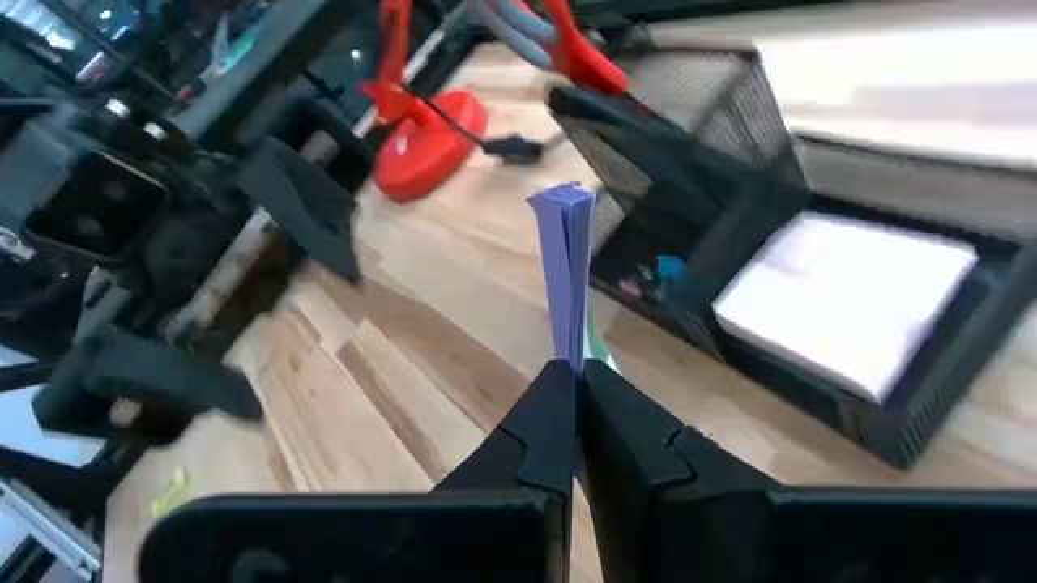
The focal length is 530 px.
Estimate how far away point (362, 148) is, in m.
0.266
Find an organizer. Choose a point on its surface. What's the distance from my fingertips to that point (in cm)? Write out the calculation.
Where the fingertips would meet: at (579, 382), depth ≈ 10.9 cm
Organizer: at (689, 148), depth ≈ 24.0 cm
Forward = object depth - fingertip depth = 24.0 - 10.9 = 13.1 cm
Right of the fingertips ≈ 6.3 cm
Down from the fingertips ≈ -8.5 cm
Straight-line distance = √(forward² + right² + down²) = √(13.1² + 6.3² + (-8.5)²) = 16.8 cm
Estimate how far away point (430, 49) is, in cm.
76.0
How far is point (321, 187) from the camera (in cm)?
26.9
